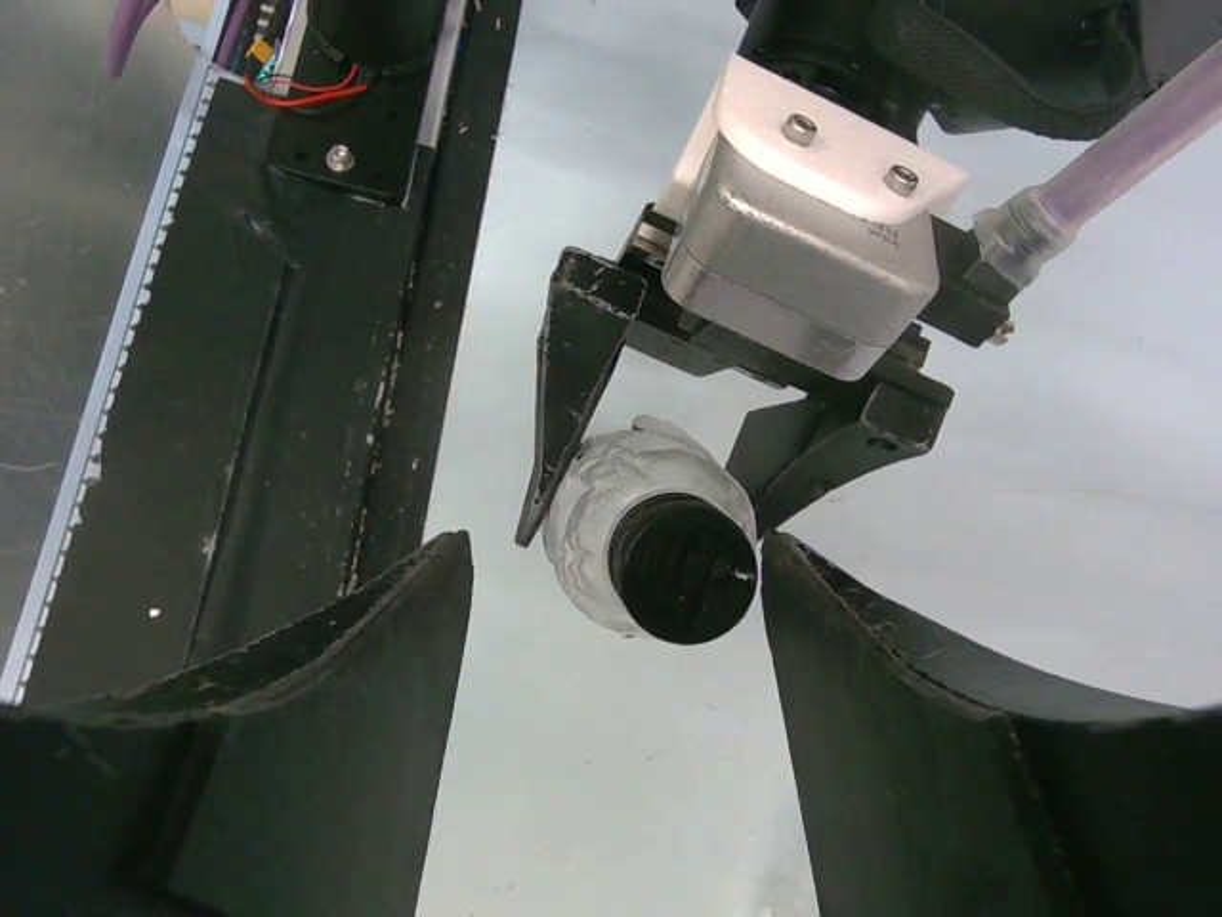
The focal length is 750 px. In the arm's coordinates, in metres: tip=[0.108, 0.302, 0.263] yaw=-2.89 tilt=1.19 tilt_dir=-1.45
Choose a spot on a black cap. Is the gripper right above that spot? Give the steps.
Black cap: at (684, 572)
Where the gripper would land: (468, 627)
Error right in the image: about 0.021 m
Error up in the image: about -0.002 m
Image right, in the arm's axes = (cos(yaw), sin(yaw)) = (cos(-2.89), sin(-2.89)) = (-0.969, -0.249)
Image up, in the arm's axes = (-sin(yaw), cos(yaw)) = (0.249, -0.969)
Move = error right * image right + error up * image up = 0.021 * (-0.969, -0.249) + (-0.002) * (0.249, -0.969) = (-0.021, -0.003) m
Goal = tip + move = (0.108, 0.302) + (-0.021, -0.003) = (0.087, 0.299) m
Distance to move = sqrt((-0.021)^2 + (-0.003)^2) = 0.021 m
Lined up (within 0.02 m)? 0.021 >= 0.02, so no
